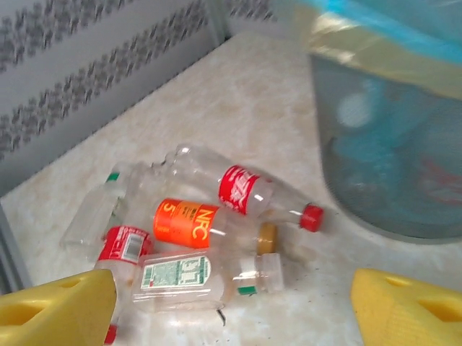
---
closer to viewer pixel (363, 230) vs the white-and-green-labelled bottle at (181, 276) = the white-and-green-labelled bottle at (181, 276)
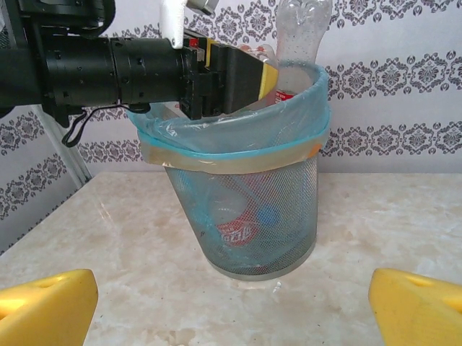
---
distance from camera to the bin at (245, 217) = 0.370 m
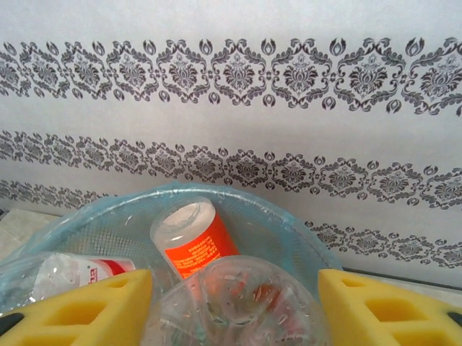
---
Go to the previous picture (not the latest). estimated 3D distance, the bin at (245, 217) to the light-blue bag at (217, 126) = 0.138 m
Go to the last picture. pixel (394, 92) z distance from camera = 0.257 m
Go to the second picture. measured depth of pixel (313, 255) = 0.474 m
